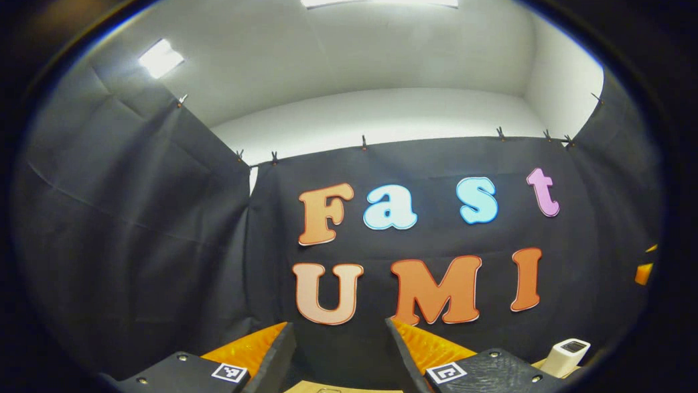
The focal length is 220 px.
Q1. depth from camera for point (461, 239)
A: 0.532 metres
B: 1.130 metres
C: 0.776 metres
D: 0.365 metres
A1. C: 0.776 metres

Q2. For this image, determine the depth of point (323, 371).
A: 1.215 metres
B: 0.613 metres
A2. B: 0.613 metres

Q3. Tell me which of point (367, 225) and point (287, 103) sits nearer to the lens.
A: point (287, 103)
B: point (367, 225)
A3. B: point (367, 225)

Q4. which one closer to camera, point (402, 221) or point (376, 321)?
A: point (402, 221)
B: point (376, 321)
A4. B: point (376, 321)

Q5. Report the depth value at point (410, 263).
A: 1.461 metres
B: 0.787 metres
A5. B: 0.787 metres

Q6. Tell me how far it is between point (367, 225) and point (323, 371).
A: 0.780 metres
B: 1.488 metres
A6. A: 0.780 metres

